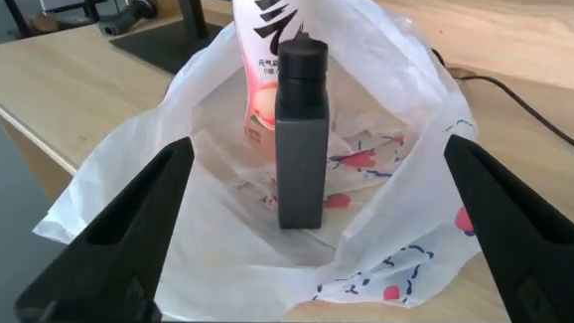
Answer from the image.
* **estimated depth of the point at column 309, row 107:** 20.2 centimeters
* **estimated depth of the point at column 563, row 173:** 30.9 centimeters
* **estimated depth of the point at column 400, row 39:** 28.5 centimeters
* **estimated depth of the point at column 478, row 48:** 49.4 centimeters
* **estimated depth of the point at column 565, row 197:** 28.3 centimeters
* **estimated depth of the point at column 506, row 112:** 40.1 centimeters
